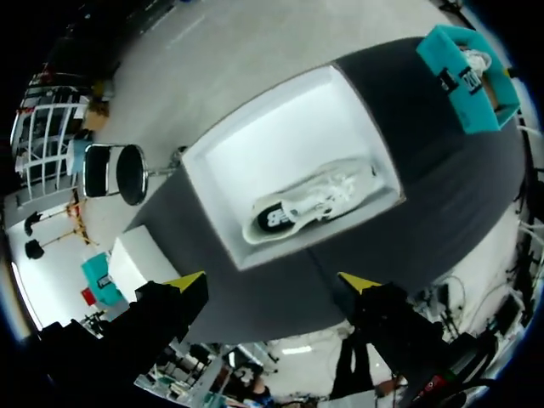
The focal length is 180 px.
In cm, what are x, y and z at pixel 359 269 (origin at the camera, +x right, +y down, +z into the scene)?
(22.8, 16.0, 42.2)

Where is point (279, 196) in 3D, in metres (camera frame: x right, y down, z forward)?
(0.011, -0.025, 0.364)

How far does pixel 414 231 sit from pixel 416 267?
12.2cm

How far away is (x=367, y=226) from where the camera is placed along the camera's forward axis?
392 mm

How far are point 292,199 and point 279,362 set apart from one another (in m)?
2.48

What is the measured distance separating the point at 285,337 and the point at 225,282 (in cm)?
31.3

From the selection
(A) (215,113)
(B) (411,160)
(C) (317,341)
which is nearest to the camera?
(B) (411,160)

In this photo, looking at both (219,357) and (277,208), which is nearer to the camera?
(277,208)

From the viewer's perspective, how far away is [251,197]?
1.428ft

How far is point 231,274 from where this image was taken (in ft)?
1.70

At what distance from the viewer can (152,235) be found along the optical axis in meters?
0.57

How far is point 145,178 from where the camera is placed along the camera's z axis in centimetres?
78.0

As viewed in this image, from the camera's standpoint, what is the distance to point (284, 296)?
494 mm

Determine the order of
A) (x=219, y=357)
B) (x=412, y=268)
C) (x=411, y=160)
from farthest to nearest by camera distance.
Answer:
(x=219, y=357) → (x=412, y=268) → (x=411, y=160)

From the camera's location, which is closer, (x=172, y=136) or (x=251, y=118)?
(x=251, y=118)

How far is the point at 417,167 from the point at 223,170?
1.614ft

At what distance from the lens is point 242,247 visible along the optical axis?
42.4 cm

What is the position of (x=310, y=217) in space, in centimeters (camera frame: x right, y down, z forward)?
(6.9, 1.5, 32.9)

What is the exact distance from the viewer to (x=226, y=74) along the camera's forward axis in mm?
1048

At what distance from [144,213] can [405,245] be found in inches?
34.09

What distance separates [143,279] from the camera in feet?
1.47

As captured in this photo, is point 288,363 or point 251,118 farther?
point 288,363

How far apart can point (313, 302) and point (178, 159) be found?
1.43 metres
